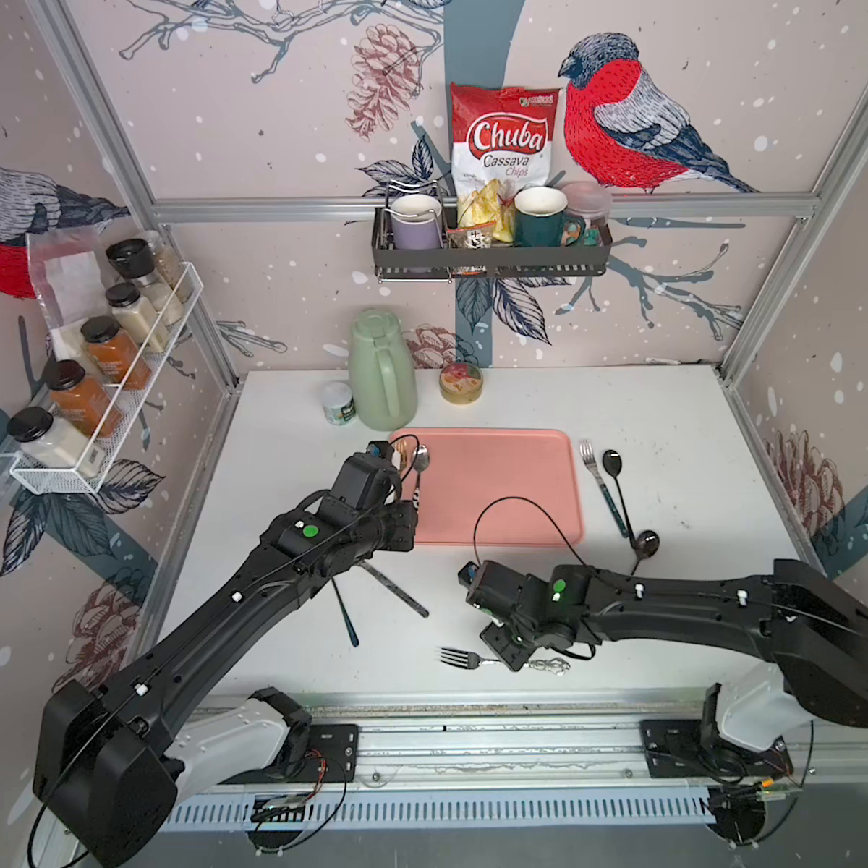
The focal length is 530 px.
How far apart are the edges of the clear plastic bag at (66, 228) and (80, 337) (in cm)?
14.7
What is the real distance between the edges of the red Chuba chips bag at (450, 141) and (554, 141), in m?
0.17
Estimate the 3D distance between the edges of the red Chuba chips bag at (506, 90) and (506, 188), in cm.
13.6
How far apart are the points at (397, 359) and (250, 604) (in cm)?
59.7
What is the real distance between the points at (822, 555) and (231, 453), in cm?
118.5
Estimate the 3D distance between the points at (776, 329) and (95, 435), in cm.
125.3
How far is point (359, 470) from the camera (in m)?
0.59
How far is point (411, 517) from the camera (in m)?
0.71
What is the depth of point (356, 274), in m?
1.09
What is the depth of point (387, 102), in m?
0.85
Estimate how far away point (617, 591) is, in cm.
55.4
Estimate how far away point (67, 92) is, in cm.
77.6
